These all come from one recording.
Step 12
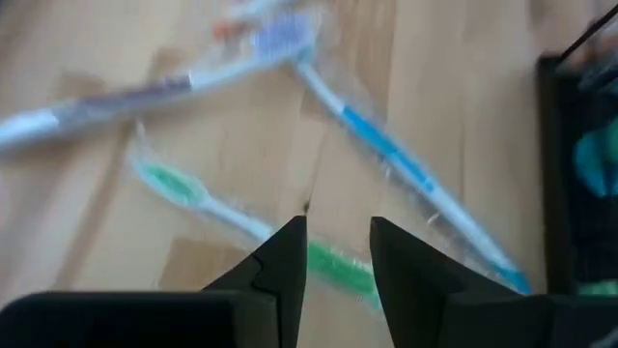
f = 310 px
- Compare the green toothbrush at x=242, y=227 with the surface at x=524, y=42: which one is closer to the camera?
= green toothbrush at x=242, y=227
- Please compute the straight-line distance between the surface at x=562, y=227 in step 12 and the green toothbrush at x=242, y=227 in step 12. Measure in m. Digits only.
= 0.149
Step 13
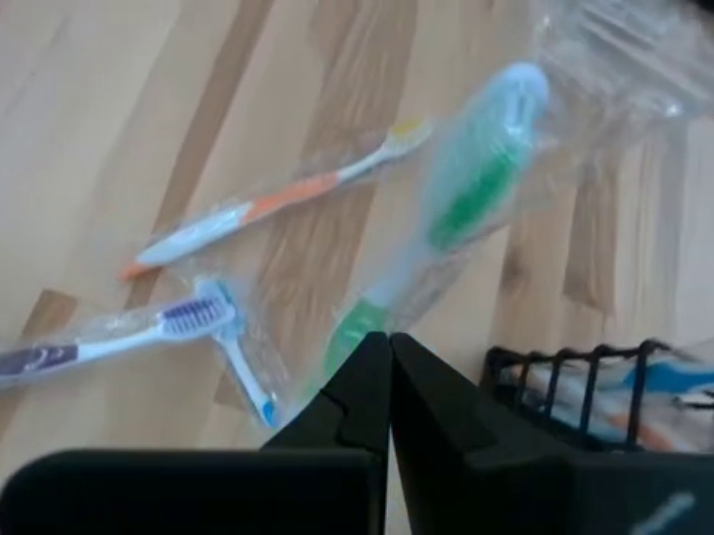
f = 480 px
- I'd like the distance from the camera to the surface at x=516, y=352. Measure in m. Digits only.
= 0.279
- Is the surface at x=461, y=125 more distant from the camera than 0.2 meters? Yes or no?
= yes
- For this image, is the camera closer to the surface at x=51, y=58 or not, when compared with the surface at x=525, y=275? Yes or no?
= yes
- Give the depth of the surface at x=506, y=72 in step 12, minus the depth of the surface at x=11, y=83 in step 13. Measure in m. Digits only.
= -0.035
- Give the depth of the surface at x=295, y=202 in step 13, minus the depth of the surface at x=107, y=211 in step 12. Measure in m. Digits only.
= 0.112
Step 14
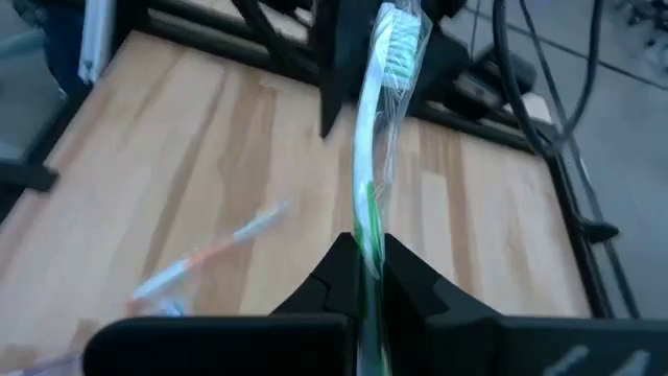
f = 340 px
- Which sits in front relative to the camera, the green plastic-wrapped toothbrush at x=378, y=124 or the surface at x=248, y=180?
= green plastic-wrapped toothbrush at x=378, y=124
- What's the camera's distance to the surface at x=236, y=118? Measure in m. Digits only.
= 0.460
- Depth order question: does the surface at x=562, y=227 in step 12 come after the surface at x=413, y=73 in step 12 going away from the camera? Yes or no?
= no
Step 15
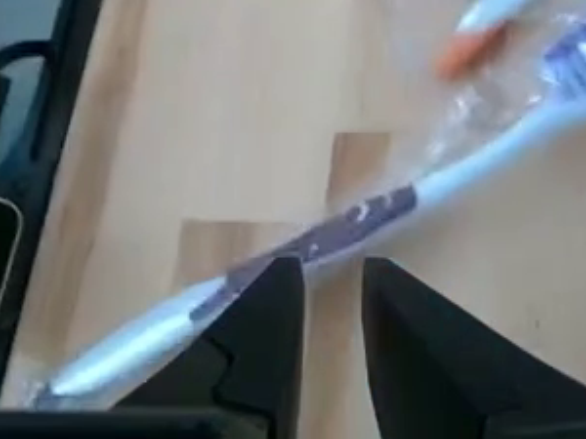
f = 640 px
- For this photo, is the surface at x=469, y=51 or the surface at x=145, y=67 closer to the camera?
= surface at x=469, y=51
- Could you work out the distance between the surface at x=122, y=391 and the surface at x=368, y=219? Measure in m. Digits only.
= 0.085
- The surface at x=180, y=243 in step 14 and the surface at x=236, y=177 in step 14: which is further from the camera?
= surface at x=236, y=177 in step 14
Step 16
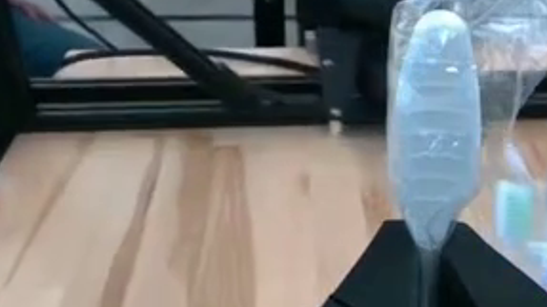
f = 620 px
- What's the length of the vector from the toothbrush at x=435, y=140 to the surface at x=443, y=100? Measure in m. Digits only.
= 0.006
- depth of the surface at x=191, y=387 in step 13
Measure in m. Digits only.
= 0.220
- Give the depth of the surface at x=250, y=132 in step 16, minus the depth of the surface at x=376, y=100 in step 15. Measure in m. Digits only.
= 0.454
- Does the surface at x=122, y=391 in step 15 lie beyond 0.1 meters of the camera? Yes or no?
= yes
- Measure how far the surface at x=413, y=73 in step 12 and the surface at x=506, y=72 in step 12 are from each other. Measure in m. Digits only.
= 0.058
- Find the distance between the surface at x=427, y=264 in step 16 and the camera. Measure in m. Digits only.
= 0.088
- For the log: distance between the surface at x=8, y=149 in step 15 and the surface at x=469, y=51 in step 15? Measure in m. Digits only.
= 0.150
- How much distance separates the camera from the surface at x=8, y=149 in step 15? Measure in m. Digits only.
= 0.209
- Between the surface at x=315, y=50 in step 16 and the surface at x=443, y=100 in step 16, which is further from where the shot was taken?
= surface at x=315, y=50 in step 16
